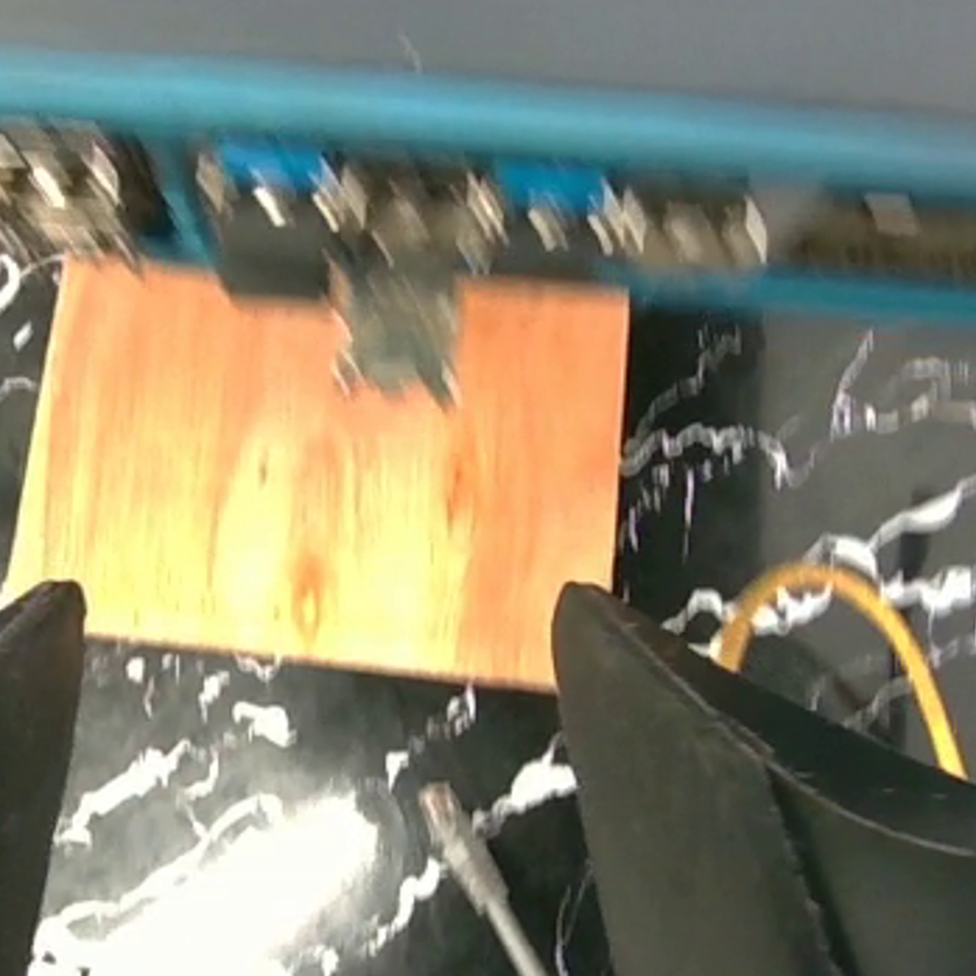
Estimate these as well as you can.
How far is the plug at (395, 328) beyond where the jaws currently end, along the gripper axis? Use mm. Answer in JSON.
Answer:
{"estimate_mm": 11}
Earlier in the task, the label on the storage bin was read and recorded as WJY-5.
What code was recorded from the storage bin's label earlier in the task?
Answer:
The code recorded from the storage bin's label was WJY-5.
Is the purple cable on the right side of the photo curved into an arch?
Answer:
The arched cable on the right is yellow rather than purple.
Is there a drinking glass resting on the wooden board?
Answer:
No, there is not.
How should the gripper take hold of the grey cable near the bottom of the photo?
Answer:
It should grasp the cable gently by the rigid connector at its end and avoid pulling on the flexible cord.
